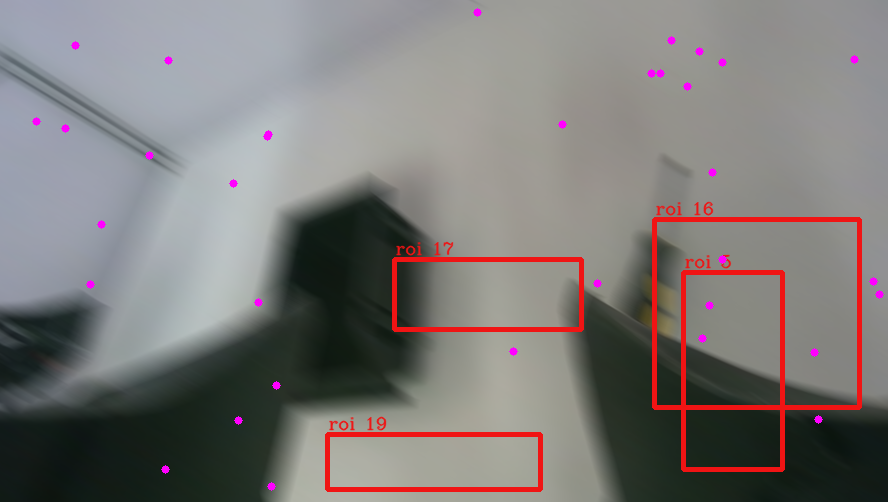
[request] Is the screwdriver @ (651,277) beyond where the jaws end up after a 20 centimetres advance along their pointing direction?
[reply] No.
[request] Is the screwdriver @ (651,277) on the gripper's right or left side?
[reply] Right.
